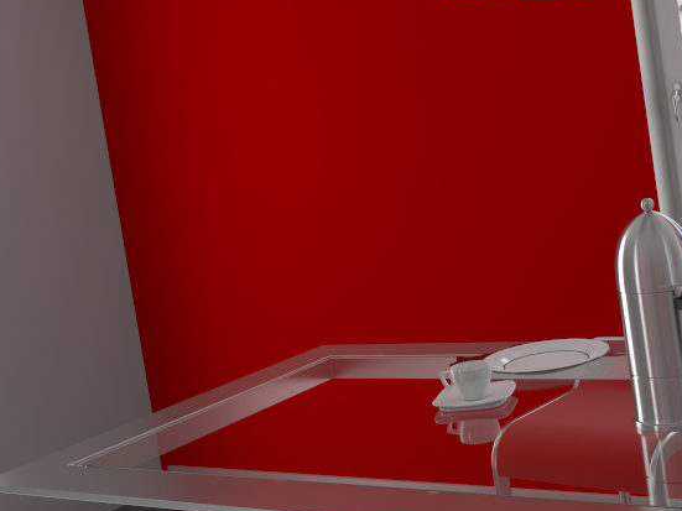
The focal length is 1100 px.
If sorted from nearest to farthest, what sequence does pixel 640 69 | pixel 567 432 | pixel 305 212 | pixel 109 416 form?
pixel 567 432
pixel 640 69
pixel 305 212
pixel 109 416

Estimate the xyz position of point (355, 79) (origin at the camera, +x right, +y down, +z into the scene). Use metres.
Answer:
(0.05, -0.64, 4.01)

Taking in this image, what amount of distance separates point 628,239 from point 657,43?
2263 millimetres

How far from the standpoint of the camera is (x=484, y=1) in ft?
11.9

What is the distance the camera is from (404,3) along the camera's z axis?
3820 millimetres

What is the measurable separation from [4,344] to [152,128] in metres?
1.05

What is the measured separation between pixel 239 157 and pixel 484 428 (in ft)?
10.0

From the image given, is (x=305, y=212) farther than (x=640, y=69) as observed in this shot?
Yes

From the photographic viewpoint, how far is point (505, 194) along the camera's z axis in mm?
3710

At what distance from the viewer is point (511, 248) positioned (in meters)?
3.73

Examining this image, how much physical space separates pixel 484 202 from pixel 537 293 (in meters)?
0.37

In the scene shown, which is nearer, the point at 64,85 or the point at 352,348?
the point at 352,348

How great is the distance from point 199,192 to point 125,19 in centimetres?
81

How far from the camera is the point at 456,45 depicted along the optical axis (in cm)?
372

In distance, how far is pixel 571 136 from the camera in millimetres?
3517

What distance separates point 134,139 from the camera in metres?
4.78

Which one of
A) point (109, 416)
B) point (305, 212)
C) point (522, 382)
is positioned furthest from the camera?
point (109, 416)

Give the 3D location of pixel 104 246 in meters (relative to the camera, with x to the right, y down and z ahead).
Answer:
(-1.01, -0.04, 4.86)

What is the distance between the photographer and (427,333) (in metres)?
4.02

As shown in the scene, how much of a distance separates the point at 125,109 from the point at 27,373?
1158 mm

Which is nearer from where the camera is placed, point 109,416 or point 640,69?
point 640,69

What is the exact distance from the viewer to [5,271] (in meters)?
4.48

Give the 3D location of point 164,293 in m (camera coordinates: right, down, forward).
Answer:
(-0.75, 0.16, 4.84)
